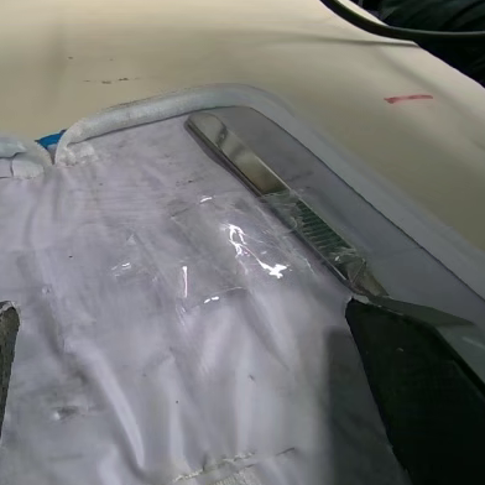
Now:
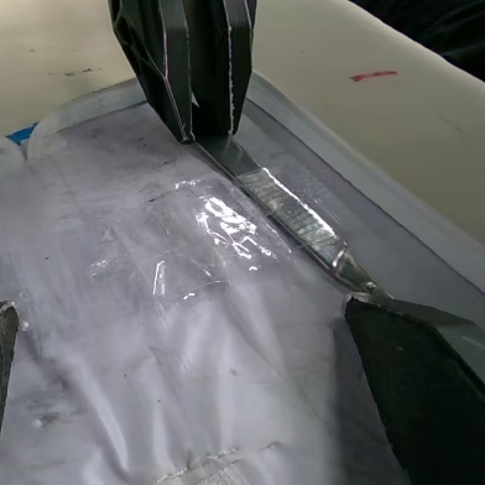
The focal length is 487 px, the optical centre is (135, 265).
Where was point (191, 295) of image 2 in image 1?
[212, 299]
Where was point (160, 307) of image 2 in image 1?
[181, 310]
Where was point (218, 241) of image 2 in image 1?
[240, 251]
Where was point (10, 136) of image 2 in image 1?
[38, 141]
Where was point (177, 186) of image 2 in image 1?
[202, 199]
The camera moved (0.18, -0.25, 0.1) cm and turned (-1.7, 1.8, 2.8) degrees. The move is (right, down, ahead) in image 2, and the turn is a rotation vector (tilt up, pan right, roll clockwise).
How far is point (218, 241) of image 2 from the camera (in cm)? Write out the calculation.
Same point in image 1: (240, 251)
Lens distortion: small
Corrected for the turn = (240, 251) rotated by (1.7, -1.8, -2.8) degrees = (223, 232)
Shift in y = 232 - 241 = -9 px, too small to triangulate
Estimated depth ≈ 11.5 cm
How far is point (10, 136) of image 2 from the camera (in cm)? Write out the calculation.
Same point in image 1: (38, 141)
Lens distortion: small
Corrected for the turn = (38, 141) rotated by (1.7, -1.8, -2.8) degrees = (15, 130)
Shift in y = 130 - 136 = -6 px, too small to triangulate
Estimated depth ≈ 15.2 cm
